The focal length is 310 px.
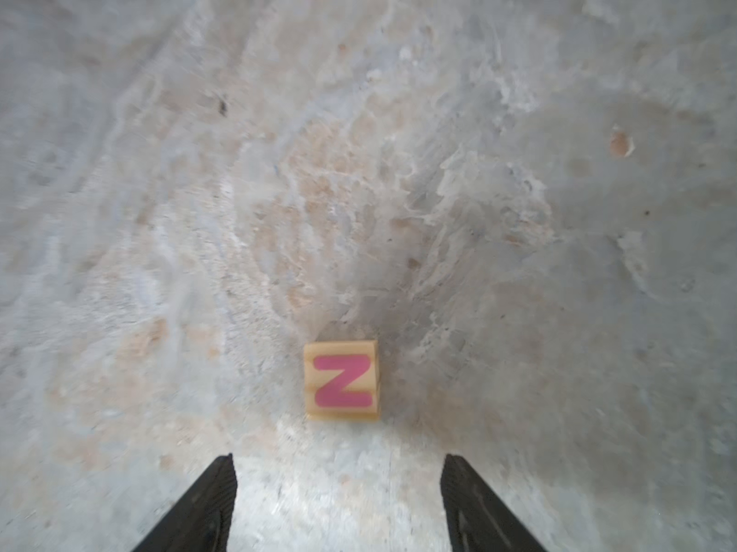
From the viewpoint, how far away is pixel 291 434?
136 millimetres

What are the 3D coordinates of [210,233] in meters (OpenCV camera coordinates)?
(-0.083, -0.020, 0.154)

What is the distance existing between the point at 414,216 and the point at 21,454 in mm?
257

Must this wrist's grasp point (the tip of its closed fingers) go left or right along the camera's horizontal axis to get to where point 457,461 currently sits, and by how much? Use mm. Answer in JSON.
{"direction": "right", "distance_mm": 35}

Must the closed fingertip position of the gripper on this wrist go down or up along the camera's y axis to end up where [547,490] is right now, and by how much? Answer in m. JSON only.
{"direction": "down", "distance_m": 0.021}

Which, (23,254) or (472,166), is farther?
(23,254)

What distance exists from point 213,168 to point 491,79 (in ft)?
0.446

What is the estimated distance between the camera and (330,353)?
0.409ft

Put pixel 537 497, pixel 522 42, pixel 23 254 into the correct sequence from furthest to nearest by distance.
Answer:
pixel 23 254, pixel 522 42, pixel 537 497

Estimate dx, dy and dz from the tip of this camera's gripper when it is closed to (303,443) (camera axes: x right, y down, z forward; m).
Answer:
(-0.019, 0.015, 0.045)

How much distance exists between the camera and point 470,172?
140mm

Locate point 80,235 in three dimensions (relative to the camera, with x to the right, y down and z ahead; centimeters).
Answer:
(-16.9, -2.3, 16.7)

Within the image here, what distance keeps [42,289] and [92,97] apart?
0.112 meters

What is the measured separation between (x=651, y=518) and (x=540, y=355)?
0.206 feet

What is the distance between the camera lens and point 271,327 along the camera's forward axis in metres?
0.144

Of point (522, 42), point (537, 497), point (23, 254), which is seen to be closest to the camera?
point (537, 497)

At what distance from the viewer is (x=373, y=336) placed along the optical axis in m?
0.137

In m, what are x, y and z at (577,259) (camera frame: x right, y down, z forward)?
(0.080, -0.005, 0.131)

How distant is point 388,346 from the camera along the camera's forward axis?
0.136m

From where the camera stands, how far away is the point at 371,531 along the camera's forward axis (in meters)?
0.128

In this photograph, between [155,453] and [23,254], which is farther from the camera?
[23,254]

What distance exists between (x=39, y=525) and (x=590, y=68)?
34.7cm

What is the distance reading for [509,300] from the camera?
13.2cm

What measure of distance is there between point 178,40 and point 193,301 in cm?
13.6

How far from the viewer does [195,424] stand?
0.143 metres

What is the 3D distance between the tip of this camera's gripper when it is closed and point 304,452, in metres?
0.052

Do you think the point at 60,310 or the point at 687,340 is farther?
the point at 60,310
